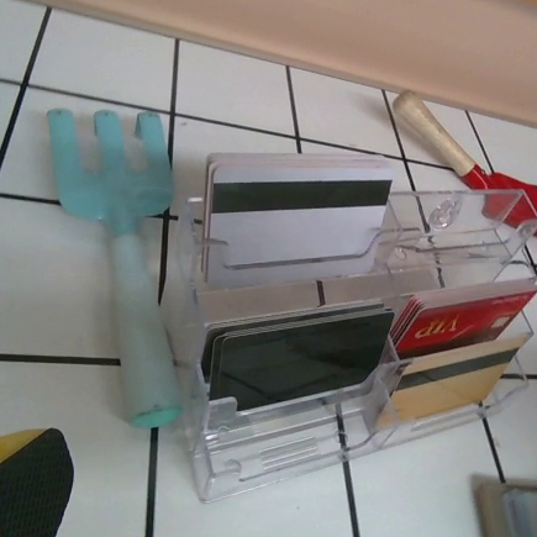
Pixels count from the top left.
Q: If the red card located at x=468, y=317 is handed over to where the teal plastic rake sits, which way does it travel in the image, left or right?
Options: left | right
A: left
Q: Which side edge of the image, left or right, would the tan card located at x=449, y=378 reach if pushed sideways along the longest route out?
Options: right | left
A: left
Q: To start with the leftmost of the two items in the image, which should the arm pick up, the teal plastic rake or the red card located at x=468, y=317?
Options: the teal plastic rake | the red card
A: the teal plastic rake
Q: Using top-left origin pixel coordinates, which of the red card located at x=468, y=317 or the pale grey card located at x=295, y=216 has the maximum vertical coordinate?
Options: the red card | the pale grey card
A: the red card
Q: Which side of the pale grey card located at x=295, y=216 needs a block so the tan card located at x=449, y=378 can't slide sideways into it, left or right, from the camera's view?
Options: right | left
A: right
